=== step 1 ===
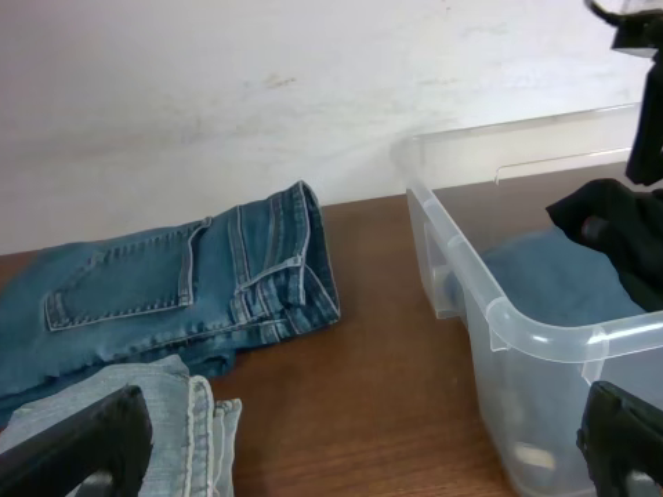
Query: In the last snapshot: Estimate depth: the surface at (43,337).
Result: roughly 39.9 cm
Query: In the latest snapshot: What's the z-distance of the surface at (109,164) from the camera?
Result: roughly 60.5 cm
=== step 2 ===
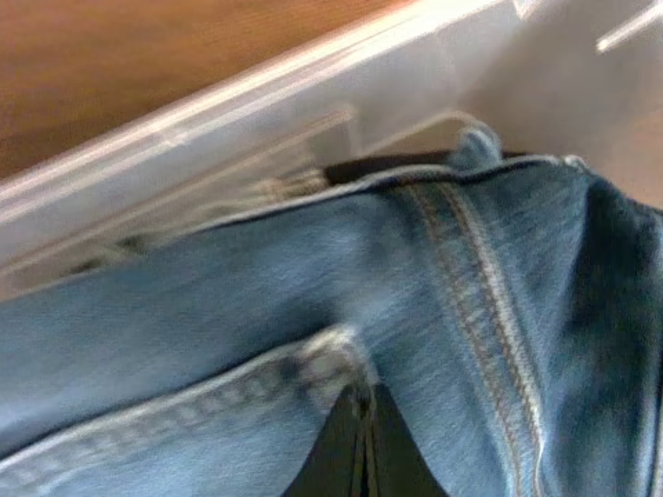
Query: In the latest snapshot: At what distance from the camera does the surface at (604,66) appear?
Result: roughly 26.5 cm
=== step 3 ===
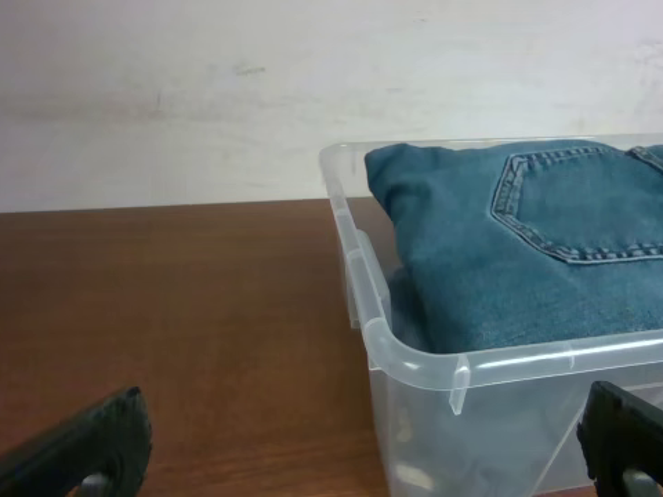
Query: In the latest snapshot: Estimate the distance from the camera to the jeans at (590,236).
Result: roughly 27.6 cm
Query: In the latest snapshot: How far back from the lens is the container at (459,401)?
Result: roughly 17.2 cm
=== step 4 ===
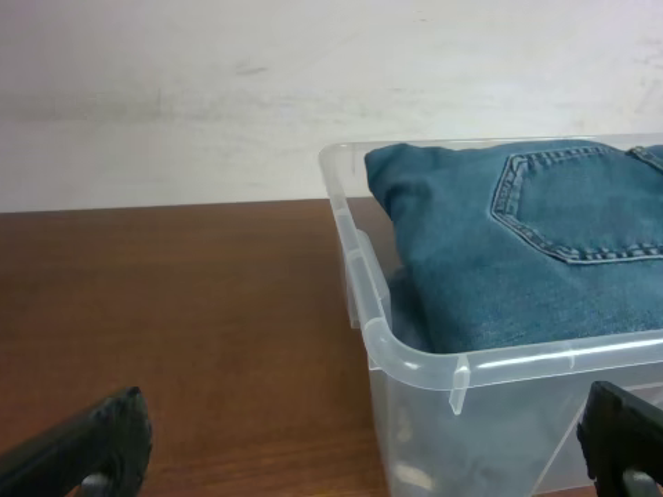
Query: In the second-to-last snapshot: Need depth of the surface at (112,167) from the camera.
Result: roughly 59.6 cm
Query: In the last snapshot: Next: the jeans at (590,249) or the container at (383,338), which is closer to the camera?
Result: the container
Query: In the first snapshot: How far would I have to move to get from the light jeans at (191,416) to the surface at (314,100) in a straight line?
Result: roughly 43.2 cm
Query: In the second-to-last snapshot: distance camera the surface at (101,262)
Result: roughly 49.9 cm
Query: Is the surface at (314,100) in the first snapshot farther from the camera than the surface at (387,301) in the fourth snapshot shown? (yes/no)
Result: yes
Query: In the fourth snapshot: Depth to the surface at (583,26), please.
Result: roughly 56.0 cm
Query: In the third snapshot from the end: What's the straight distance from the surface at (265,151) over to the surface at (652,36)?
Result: roughly 25.3 cm
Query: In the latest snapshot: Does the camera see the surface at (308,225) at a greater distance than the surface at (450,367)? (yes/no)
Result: yes
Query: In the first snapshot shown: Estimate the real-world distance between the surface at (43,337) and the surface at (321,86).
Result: roughly 40.1 cm
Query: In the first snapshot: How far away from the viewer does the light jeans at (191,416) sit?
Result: roughly 25.6 cm
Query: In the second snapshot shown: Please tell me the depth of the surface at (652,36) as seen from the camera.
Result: roughly 26.5 cm
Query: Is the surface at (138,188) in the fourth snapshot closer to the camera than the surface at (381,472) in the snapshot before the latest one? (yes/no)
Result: no
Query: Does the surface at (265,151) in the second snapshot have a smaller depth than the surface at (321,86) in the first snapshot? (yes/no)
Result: yes
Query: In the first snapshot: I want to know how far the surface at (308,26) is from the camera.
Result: roughly 53.9 cm
